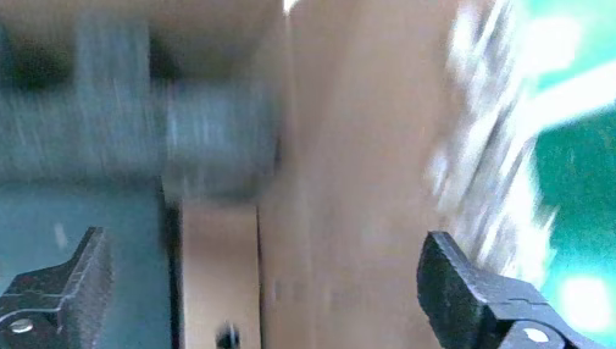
In camera coordinates, the point at x=277, y=142 has a depth of 29.3 cm.
The z-distance from the camera to the point at x=105, y=131 is 26.4 cm.
Between the point at x=231, y=190 and the point at x=146, y=1, the object deeper in the scene is the point at x=231, y=190.
The distance from the camera to the point at x=171, y=333 is 33.4 cm.
Comparing how far the point at x=216, y=228 and the point at x=88, y=75 are from the camera, the farther is the point at x=216, y=228.
The point at x=171, y=333 and the point at x=277, y=142 are 14.7 cm apart.
The actual distance between the point at x=105, y=131 and the point at x=216, y=228 is close to 10.0 cm.
